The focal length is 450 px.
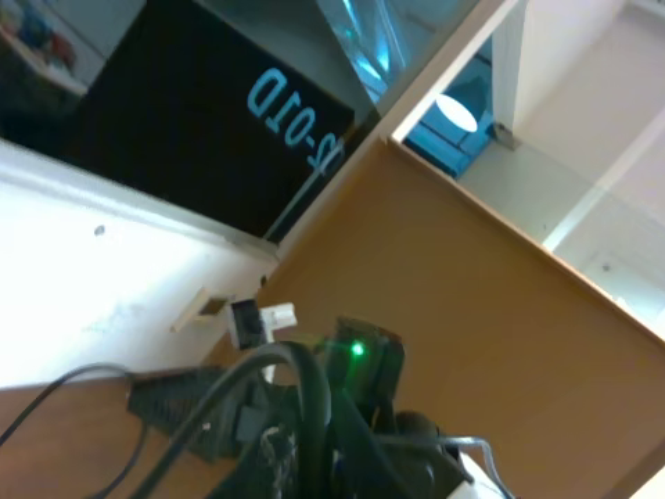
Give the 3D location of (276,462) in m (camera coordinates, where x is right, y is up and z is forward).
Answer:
(-0.008, -0.030, 0.063)

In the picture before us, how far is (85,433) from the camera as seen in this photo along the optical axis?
2.558 ft

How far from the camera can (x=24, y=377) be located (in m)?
0.75

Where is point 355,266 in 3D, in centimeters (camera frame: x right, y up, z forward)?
(5.6, -4.3, 110.6)

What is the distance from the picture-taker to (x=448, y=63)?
111.3 centimetres

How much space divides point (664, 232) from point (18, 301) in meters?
2.11

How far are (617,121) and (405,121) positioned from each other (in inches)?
49.95

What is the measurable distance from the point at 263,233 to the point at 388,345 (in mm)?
781

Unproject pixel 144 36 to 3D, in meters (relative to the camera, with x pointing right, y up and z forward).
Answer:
(-0.250, 0.284, 0.593)

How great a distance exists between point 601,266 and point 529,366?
1211 mm

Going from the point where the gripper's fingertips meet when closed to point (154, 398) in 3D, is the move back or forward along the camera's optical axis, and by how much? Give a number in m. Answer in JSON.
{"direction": "forward", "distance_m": 0.264}

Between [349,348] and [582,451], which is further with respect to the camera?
[582,451]

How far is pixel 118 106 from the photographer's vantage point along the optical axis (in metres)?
0.63

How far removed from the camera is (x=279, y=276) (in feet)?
3.90

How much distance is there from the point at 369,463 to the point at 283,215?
3.694 ft

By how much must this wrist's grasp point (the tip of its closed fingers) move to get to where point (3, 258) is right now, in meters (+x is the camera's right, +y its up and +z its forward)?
(-0.430, 0.022, 0.484)

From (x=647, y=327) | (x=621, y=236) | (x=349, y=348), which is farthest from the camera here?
(x=621, y=236)

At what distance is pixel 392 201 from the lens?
109.5 cm

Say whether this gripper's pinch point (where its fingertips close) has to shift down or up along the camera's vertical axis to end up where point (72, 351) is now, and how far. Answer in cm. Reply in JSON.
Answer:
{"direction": "down", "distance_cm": 15.1}

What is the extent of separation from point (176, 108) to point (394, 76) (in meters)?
0.64

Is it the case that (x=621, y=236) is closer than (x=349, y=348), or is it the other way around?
(x=349, y=348)

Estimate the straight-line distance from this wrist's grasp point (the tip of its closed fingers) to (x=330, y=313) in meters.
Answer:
1.02

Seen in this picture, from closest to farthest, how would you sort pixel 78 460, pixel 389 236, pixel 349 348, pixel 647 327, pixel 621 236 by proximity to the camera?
pixel 349 348, pixel 78 460, pixel 647 327, pixel 389 236, pixel 621 236

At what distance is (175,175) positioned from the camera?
0.79 m

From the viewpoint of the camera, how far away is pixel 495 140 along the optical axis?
2067 mm

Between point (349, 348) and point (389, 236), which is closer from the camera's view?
point (349, 348)

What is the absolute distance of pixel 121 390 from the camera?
0.94 meters
